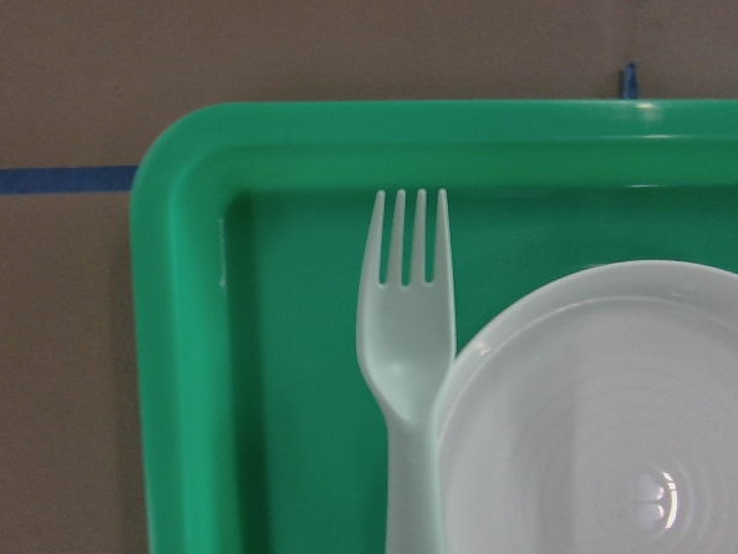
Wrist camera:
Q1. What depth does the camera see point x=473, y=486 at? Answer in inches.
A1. ~8.6 inches

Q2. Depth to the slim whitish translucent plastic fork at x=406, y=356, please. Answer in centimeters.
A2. ~16.6 centimeters

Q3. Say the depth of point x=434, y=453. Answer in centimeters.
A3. ~14.8 centimeters

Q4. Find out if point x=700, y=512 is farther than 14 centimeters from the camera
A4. yes

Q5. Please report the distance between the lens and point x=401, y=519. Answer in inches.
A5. ~5.5 inches

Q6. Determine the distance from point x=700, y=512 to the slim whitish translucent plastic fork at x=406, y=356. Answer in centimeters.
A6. ~14.0 centimeters

